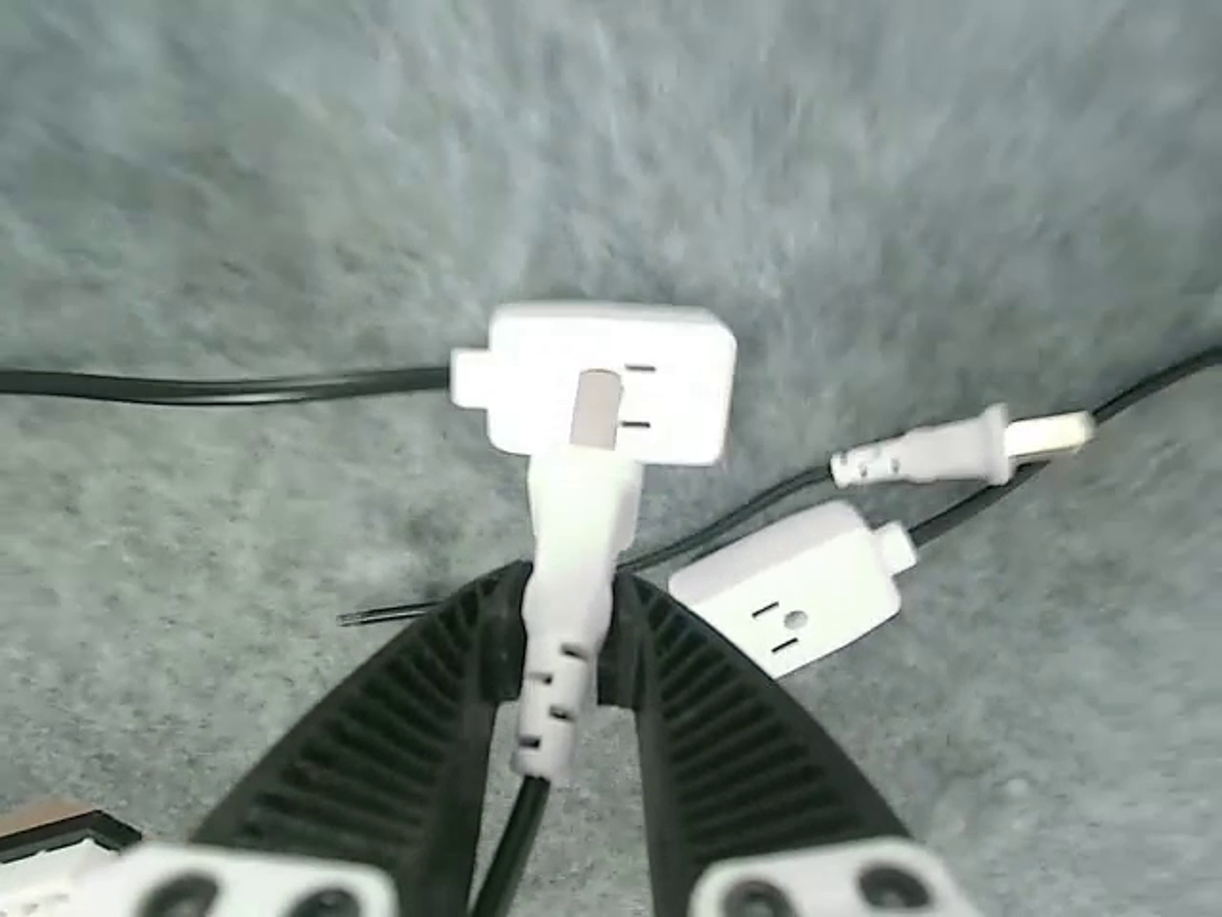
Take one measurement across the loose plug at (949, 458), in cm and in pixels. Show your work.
Real size ≈ 5.1 cm
Edges: (865, 484), (1088, 417)
Size in pixels = √((1088 − 865)² + (484 − 417)²) = 233 px
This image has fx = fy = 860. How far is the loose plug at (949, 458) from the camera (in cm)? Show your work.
Depth = focal length × real size / size in pixels = 860 × 5.1 / 233 = 18.8 cm
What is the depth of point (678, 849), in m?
0.080
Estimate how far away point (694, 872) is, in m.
0.077
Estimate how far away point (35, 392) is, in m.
0.194
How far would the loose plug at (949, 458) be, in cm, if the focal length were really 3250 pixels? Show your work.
Depth = focal length × real size / size in pixels = 3250 × 5.1 / 233 = 71.1 cm
